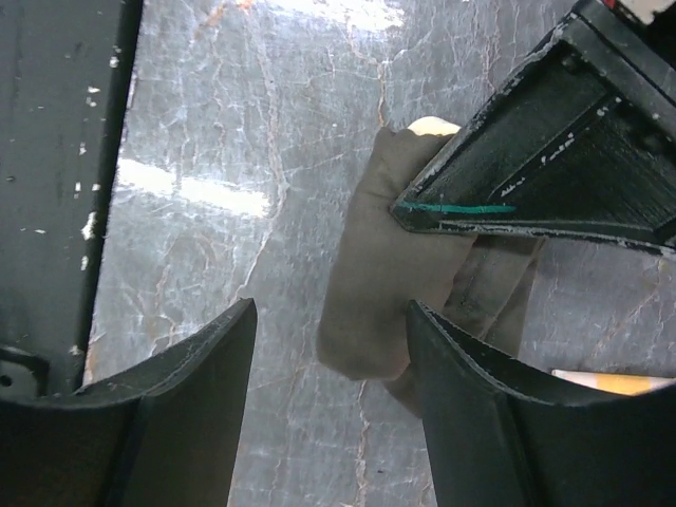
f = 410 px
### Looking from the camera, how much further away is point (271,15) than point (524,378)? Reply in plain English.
The gap is 86 mm.

